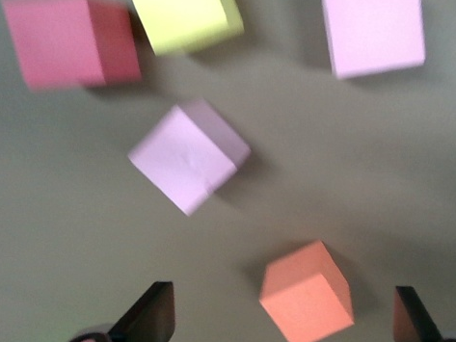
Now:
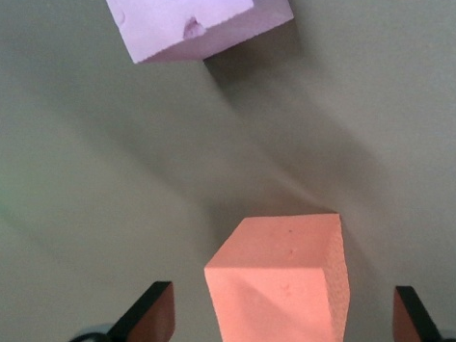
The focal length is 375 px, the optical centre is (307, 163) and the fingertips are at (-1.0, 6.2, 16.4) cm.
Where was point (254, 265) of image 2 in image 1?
[285, 287]
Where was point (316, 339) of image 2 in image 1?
[334, 311]
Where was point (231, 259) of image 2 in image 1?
[272, 289]
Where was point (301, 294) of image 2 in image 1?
[316, 292]
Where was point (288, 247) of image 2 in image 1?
[299, 270]
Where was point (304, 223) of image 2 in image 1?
[302, 253]
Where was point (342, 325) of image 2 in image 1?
[347, 300]
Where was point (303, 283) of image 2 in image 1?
[314, 286]
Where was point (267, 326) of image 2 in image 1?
[305, 317]
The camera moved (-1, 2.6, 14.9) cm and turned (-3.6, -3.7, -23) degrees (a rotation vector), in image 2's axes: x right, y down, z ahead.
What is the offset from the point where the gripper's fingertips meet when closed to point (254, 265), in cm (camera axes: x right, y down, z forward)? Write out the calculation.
In image 1: (285, 287)
Lens distortion: small
Corrected for the turn = (285, 287) rotated by (3.6, 3.7, 23) degrees = (268, 248)
Shift in y = 248 - 265 = -17 px
Pixels from centre = 248 - 163 = 85 px
Depth = (focal length × move down - pixels from centre × move ahead) / shift = (375 × 2.6 - 85 × 14.9) / (-17) = (975 - 1266.5) / (-17) = -291.5 / (-17) = 17.1 cm
Right of the camera = (x - centre x) × depth / focal length = (254 - 307) × 17.1 / 375 = -2.4 cm
Down from the camera = (y - centre y) × depth / focal length = (265 - 163) × 17.1 / 375 = 4.7 cm
Offset = (right, down, depth) - fingertips = (-2.4, 4.7, 17.1) - (-1.0, 6.2, 16.4) = (-1.4, -1.5, 0.7) cm
Is that point where the fingertips would close? maybe
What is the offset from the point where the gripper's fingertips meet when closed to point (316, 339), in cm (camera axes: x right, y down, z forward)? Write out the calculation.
In image 1: (334, 311)
Lens distortion: small
Corrected for the turn = (334, 311) rotated by (3.6, 3.7, 23) degrees = (303, 289)
Shift in y = 289 - 339 = -50 px
Pixels from centre = 289 - 163 = 126 px
Depth = (focal length × move down - pixels from centre × move ahead) / shift = (375 × 2.6 - 126 × 14.9) / (-50) = (975 - 1877.4) / (-50) = -902.4 / (-50) = 18.0 cm
Right of the camera = (x - centre x) × depth / focal length = (316 - 307) × 18.0 / 375 = 0.4 cm
Down from the camera = (y - centre y) × depth / focal length = (339 - 163) × 18.0 / 375 = 8.4 cm
Offset = (right, down, depth) - fingertips = (0.4, 8.4, 18.0) - (-1.0, 6.2, 16.4) = (1.4, 2.2, 1.6) cm
Is that point where the fingertips would close? no
